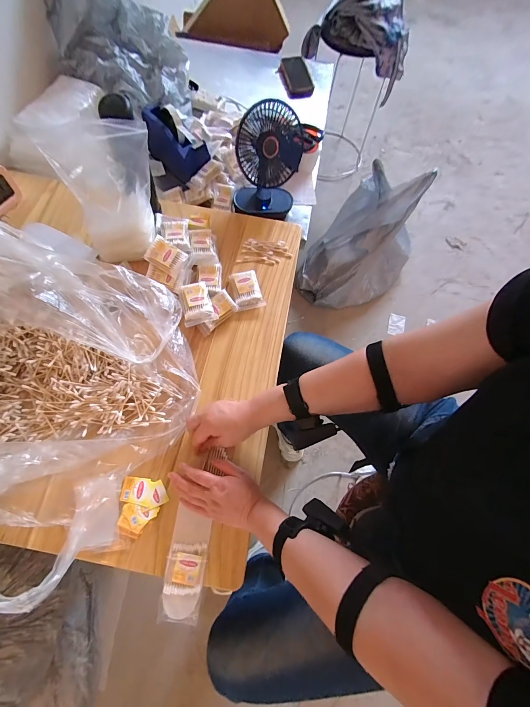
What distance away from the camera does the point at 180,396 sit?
0.54 meters

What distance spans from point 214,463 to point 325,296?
0.96 meters

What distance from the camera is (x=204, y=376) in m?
0.56

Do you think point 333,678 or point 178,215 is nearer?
point 333,678

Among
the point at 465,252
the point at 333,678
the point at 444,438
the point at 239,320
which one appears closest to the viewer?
the point at 333,678

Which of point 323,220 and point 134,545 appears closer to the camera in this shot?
point 134,545

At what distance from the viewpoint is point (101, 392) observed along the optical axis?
505mm

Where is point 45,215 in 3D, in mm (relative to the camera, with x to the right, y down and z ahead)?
(-529, -318, 736)

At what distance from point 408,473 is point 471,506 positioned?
0.10 metres

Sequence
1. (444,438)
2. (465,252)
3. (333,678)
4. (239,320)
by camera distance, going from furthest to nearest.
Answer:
(465,252) > (239,320) > (444,438) > (333,678)

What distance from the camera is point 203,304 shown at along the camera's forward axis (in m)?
0.60

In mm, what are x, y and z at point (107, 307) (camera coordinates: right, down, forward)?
(-295, -78, 549)

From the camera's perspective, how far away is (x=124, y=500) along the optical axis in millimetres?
445

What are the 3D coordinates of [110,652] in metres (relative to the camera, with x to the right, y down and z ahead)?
(-0.425, 0.821, 0.664)

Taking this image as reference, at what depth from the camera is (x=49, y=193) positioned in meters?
0.73

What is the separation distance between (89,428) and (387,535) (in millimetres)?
536

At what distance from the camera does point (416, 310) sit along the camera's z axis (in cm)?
131.8

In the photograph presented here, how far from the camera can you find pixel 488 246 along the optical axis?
1.46 m

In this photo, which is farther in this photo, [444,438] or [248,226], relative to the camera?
[248,226]

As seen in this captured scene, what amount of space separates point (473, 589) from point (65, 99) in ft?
4.46

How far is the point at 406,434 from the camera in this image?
1.761ft

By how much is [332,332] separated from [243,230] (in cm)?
57.0

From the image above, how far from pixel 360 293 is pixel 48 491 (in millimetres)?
1203
